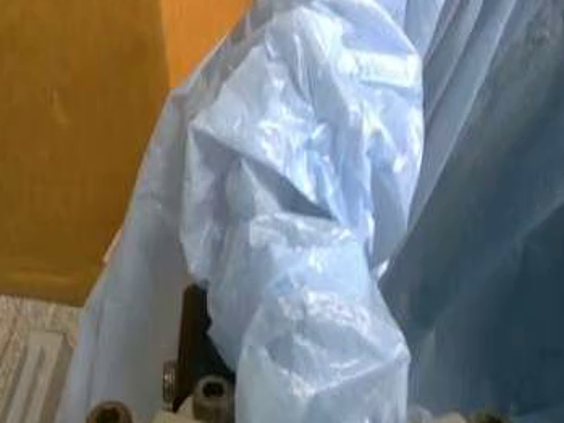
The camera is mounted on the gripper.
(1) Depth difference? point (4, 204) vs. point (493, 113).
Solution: 0.232 meters.
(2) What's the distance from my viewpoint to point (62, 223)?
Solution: 0.448 meters.
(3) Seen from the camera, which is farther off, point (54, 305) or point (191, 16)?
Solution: Point (54, 305).
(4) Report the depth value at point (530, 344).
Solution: 0.248 meters.
